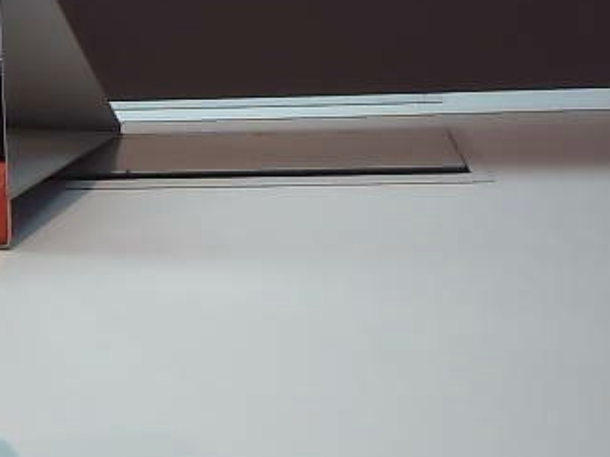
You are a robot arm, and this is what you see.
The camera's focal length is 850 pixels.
<question>Which sits further from the lens, the surface at 305,252 or the surface at 253,79?
a. the surface at 305,252
b. the surface at 253,79</question>
<answer>b</answer>
<question>What's the spatial distance between the surface at 251,437 and the surface at 575,55?
a. 0.498 m
b. 0.305 m</question>
<answer>a</answer>
<question>Now determine: the surface at 251,437 or the surface at 288,38, which is farther from the camera?
a. the surface at 251,437
b. the surface at 288,38</question>
<answer>b</answer>
<question>What's the camera's distance to the surface at 12,72?
a. 0.294 m
b. 0.515 m</question>
<answer>b</answer>
<question>Give the depth of the surface at 575,55 relative to the camera.
a. 0.176 m
b. 0.359 m
c. 1.492 m
d. 0.732 m</question>
<answer>d</answer>
<question>What depth would a depth sensor at the camera report for the surface at 149,181?
a. 0.173 m
b. 0.615 m
c. 0.326 m
d. 0.091 m</question>
<answer>b</answer>
